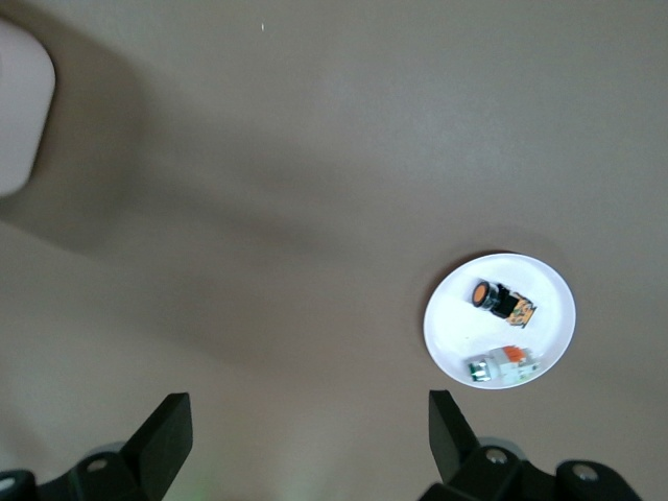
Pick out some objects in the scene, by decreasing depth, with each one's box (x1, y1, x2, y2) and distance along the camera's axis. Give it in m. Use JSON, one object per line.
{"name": "white plate", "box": [424, 254, 576, 389], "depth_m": 0.523}
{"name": "black and orange bottle", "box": [472, 281, 536, 328], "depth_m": 0.481}
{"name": "white plastic container", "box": [0, 19, 55, 196], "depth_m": 0.416}

